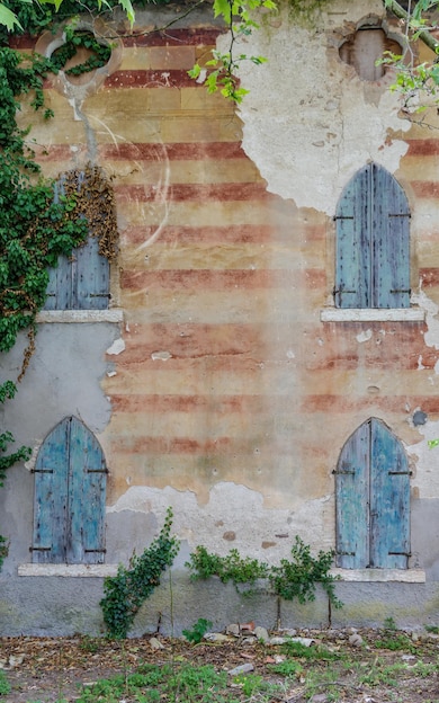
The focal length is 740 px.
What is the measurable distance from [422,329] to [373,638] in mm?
2863

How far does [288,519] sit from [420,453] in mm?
1381

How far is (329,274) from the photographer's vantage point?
23.3 ft

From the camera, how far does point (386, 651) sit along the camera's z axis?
21.1 ft

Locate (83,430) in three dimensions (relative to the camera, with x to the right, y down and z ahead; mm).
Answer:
(-1302, 762, 7122)

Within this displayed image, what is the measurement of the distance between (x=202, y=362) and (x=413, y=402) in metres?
2.03

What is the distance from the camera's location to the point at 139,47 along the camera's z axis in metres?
7.28

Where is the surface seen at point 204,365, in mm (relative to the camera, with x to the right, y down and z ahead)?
(-145, 135, 7102)

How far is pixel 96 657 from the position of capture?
21.4ft

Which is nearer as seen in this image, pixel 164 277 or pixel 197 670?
pixel 197 670

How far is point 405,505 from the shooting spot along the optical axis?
691 centimetres

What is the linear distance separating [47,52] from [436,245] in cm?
424

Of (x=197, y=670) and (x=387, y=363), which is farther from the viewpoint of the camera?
(x=387, y=363)

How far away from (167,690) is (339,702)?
126 cm

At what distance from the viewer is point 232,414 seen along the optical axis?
707 centimetres

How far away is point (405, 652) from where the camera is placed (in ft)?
21.0

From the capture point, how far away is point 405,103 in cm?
637

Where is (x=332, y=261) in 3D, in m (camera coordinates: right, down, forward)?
(1.09, -0.86, 7.13)

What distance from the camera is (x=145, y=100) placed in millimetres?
7258

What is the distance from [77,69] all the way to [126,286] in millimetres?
2208
